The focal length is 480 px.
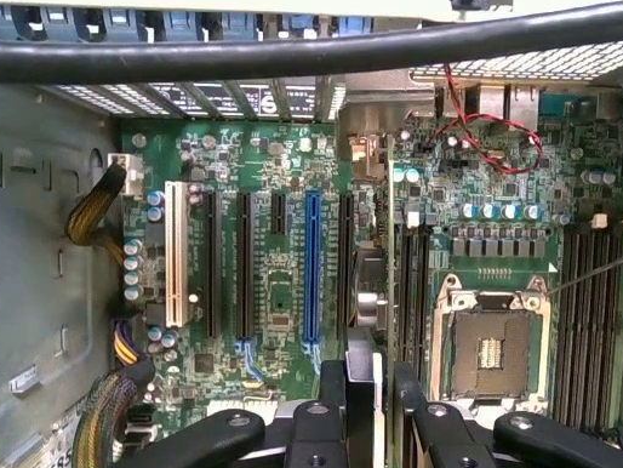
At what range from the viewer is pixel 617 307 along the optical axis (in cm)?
29.5

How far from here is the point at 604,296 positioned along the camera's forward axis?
29.5cm

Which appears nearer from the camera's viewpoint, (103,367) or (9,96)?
(9,96)

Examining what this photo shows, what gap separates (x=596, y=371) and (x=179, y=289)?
0.885 feet

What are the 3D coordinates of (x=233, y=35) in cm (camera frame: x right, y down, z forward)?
(-2.7, -7.0, 17.1)

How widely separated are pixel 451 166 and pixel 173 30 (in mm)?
178

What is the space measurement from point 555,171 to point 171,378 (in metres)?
0.273

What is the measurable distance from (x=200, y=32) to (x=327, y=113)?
4.02 inches

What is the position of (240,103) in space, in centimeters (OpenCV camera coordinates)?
(-3.7, -6.7, 25.1)

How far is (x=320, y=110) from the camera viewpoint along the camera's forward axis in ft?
0.849

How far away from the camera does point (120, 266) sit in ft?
0.972

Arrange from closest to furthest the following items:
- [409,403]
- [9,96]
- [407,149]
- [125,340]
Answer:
1. [409,403]
2. [9,96]
3. [125,340]
4. [407,149]

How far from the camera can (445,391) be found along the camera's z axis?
0.297m

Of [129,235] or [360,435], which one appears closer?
[360,435]

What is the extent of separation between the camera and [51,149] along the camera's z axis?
0.755ft

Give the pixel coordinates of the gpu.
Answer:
(364, 306)

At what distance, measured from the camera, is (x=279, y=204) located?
28.6 centimetres

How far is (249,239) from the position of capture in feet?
0.944

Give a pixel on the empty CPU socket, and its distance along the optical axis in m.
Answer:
(489, 347), 0.297 m
